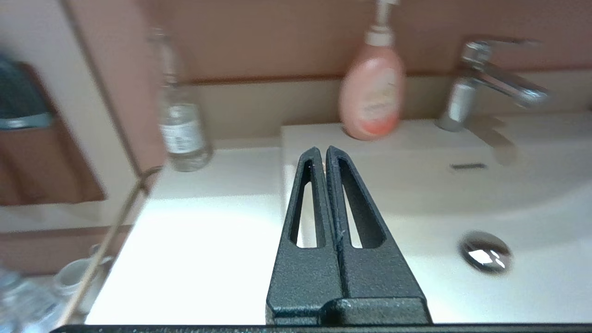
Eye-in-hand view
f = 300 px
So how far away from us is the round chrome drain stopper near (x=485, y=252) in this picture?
approx. 18 in
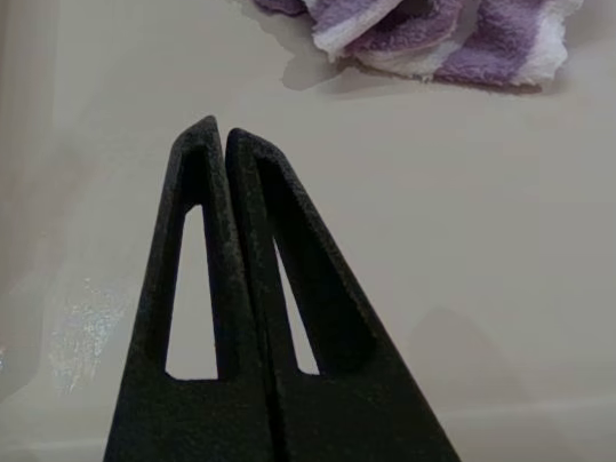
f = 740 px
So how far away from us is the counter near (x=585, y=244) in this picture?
approx. 10 in
